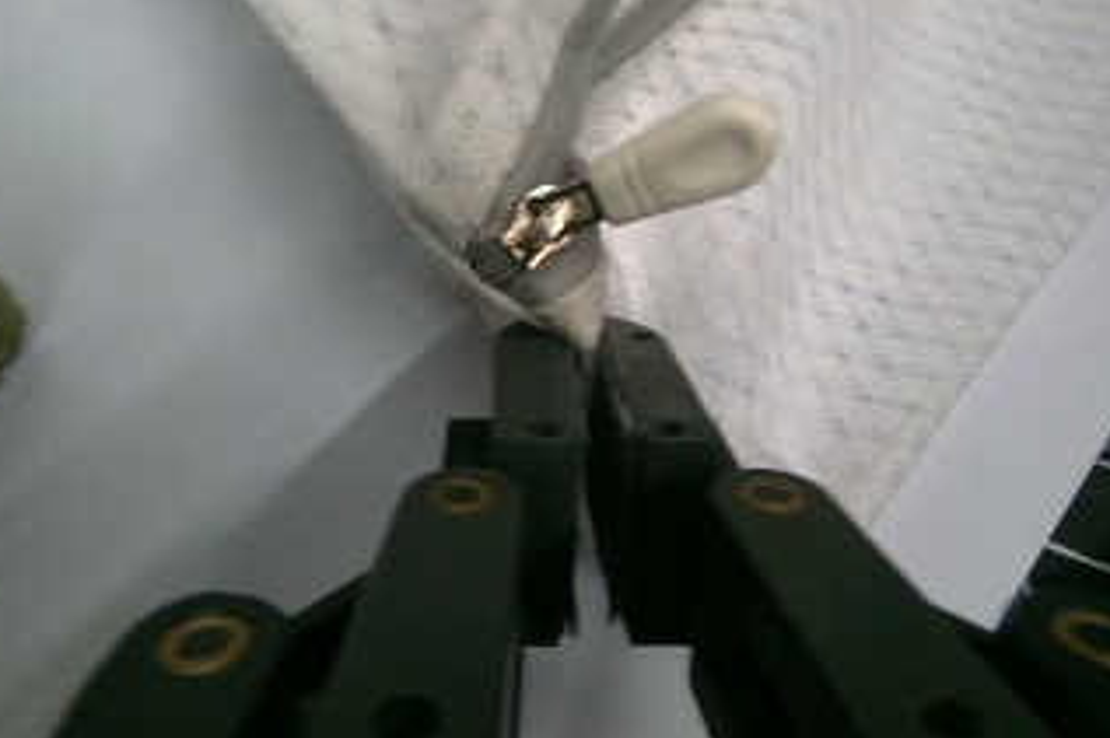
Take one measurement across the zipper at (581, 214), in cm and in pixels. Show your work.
Physical size ≈ 4.1 cm
Edges: (474, 268), (775, 118)
Size in the image = √((775 − 474)² + (268 − 118)²) = 336 px
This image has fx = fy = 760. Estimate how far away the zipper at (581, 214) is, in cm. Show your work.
Distance = focal length × physical size ÷ size in the image = 760 × 4.1 ÷ 336 = 9.3 cm
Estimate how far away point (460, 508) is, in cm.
7.0
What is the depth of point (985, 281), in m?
0.139
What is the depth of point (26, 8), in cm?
10.6
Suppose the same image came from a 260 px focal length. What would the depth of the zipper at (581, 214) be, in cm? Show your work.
Distance = focal length × physical size ÷ size in the image = 260 × 4.1 ÷ 336 = 3.2 cm
